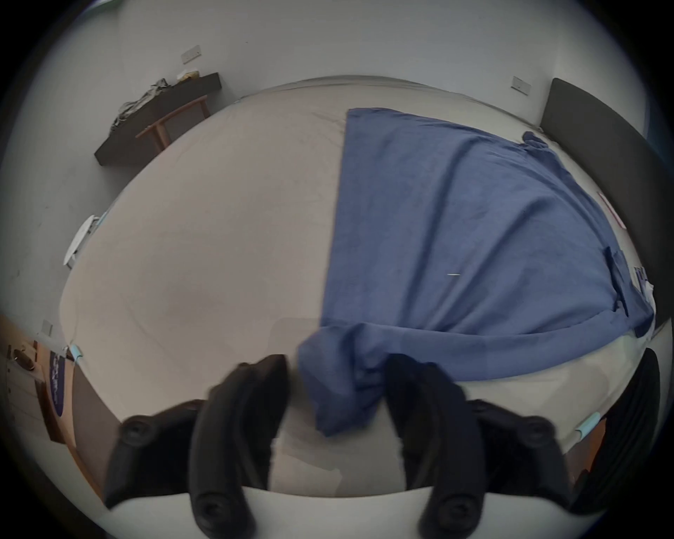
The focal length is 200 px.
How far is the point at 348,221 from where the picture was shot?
0.165m

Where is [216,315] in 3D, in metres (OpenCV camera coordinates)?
(-0.088, 0.033, 0.126)

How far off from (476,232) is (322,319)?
155 mm

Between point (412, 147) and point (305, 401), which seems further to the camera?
point (412, 147)

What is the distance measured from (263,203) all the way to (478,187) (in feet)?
0.824

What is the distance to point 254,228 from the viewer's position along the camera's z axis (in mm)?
167

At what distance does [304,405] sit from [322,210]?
153mm

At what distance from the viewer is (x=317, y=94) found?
521 millimetres

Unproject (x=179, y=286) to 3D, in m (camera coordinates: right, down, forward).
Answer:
(-0.139, 0.014, 0.140)

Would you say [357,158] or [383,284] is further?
[357,158]

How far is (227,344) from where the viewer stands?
0.376ft

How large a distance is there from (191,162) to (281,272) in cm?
35.5

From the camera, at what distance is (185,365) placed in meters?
0.105

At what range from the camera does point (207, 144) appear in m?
0.335

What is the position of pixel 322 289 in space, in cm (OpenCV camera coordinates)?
(-1.0, 1.3, 13.3)

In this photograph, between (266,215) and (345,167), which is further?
(345,167)

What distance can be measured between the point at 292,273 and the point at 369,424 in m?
0.115

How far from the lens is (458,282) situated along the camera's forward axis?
12.8cm

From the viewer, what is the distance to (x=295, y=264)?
0.144 m

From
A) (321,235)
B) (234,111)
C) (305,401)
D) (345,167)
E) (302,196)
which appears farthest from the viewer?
(234,111)

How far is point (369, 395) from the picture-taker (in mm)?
114

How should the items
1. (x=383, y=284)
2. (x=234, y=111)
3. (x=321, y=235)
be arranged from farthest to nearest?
1. (x=234, y=111)
2. (x=321, y=235)
3. (x=383, y=284)

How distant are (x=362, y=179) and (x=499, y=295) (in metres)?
0.170
